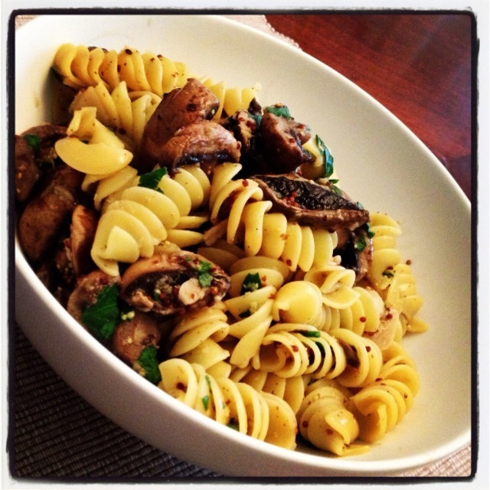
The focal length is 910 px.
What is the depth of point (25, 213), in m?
0.282
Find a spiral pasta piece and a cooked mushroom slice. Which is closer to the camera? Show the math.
Spiral pasta piece: pixel (230, 403), depth ≈ 27.6 cm
Cooked mushroom slice: pixel (311, 203), depth ≈ 31.2 cm
Compare the depths: 27.6 < 31.2
Answer: spiral pasta piece
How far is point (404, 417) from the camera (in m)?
0.316
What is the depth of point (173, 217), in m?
0.290
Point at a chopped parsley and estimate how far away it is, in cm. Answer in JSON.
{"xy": [103, 313], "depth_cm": 27.2}
